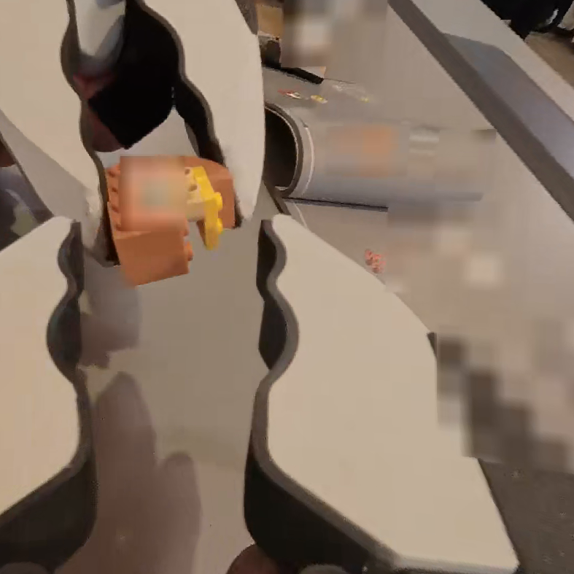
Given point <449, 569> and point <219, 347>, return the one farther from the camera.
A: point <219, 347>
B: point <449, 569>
A: point <219, 347>

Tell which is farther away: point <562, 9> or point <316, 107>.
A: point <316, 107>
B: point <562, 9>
B: point <562, 9>

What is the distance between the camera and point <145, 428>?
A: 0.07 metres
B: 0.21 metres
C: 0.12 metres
B: 0.21 metres

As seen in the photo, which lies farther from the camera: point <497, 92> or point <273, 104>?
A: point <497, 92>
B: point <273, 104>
A: point <497, 92>

